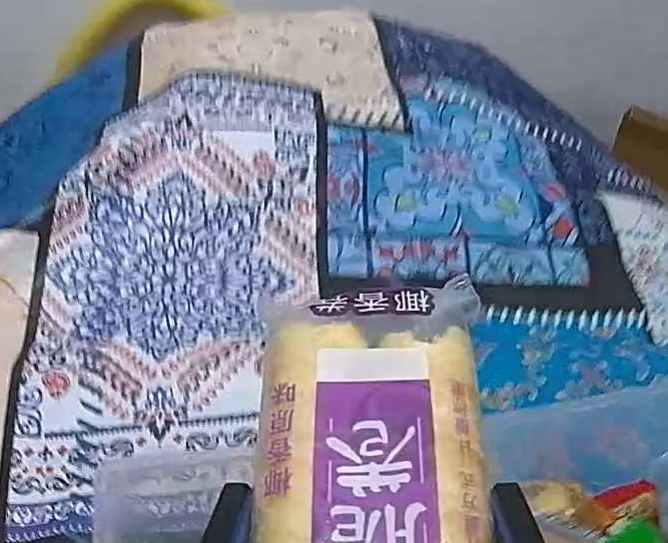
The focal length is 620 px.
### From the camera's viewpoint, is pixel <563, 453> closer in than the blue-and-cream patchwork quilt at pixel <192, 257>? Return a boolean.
true

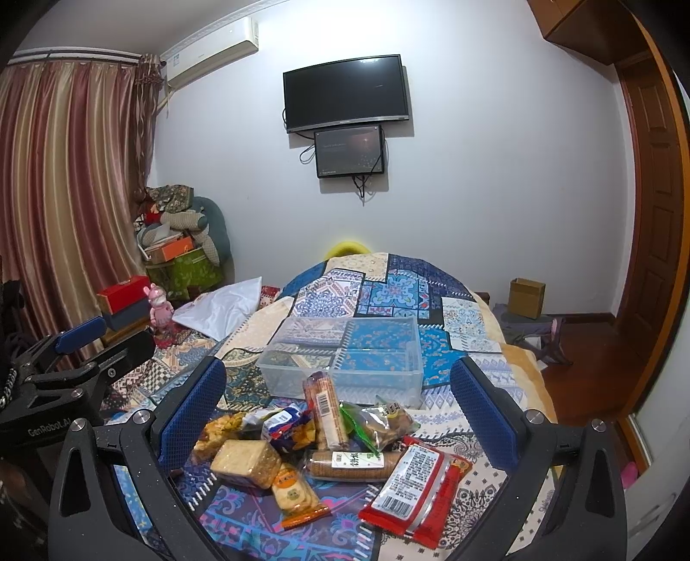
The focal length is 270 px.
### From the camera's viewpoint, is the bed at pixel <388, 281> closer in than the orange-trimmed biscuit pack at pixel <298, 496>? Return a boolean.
false

